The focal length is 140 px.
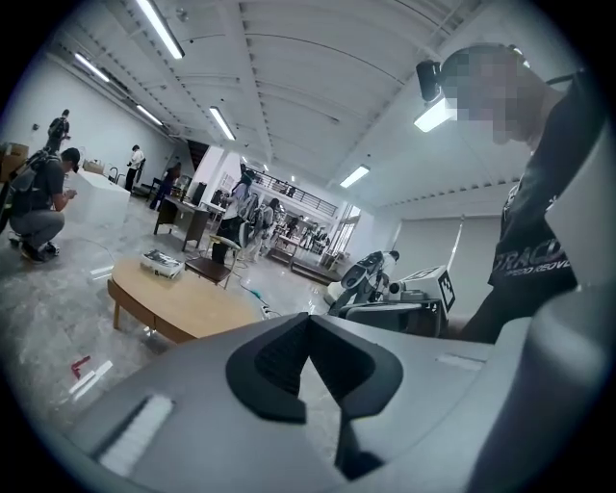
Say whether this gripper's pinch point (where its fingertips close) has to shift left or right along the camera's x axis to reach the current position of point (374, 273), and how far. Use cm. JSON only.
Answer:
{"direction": "right", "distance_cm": 110.4}

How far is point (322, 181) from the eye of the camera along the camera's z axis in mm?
4234

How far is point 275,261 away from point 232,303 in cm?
341.2

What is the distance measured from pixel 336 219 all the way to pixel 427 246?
3.21m

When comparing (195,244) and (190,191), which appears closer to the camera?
(195,244)

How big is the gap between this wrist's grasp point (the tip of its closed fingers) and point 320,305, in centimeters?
275.0

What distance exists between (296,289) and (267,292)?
0.83m

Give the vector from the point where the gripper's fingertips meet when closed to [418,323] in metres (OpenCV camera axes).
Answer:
(0.138, 0.050, 0.040)

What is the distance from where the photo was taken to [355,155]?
98.28 inches

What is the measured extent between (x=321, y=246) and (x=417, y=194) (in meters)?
3.23

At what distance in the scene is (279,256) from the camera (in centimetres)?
437.2

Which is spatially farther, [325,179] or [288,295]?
[325,179]

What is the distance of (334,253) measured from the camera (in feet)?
16.36

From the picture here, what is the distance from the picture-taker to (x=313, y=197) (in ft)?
17.05

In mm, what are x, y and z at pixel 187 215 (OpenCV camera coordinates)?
(-2078, -508, 2072)

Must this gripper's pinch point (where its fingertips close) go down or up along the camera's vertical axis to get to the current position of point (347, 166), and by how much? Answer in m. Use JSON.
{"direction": "up", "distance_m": 1.823}

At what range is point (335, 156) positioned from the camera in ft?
9.37

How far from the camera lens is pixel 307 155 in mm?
3281

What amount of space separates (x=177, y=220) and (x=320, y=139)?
10.336ft

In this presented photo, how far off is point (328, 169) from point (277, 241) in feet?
8.53

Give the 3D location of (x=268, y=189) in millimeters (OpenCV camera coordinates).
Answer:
(-1541, -2175, 5399)

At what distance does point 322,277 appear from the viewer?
4163 millimetres

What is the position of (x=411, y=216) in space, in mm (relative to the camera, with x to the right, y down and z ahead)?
(2528, -689, 3058)

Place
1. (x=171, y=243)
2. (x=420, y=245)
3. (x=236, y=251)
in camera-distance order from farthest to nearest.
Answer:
(x=420, y=245)
(x=171, y=243)
(x=236, y=251)

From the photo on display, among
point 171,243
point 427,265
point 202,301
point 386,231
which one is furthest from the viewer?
point 386,231

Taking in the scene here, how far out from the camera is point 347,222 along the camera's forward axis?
16.003 ft

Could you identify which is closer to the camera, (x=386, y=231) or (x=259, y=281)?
(x=259, y=281)
